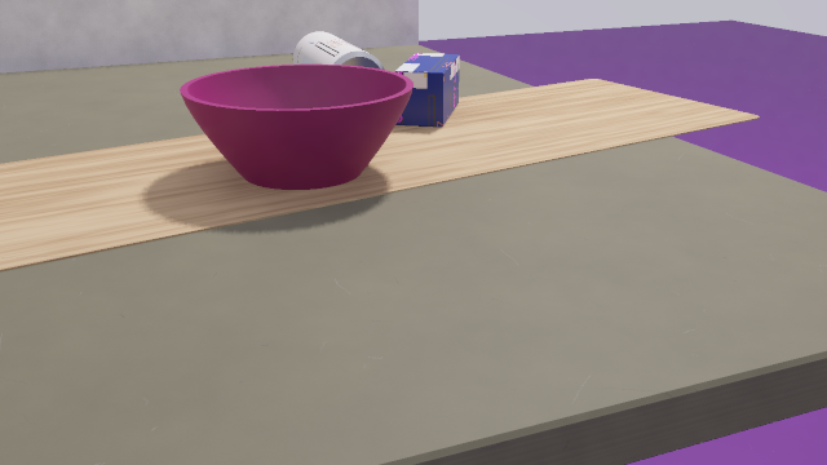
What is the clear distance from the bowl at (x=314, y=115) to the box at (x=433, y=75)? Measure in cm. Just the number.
7.0
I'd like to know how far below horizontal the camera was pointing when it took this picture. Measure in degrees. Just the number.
21
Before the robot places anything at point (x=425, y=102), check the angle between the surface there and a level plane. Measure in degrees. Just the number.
90
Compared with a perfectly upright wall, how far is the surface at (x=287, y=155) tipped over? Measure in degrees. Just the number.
33
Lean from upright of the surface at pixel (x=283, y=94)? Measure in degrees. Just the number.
29
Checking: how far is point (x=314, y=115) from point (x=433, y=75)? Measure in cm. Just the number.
21.2
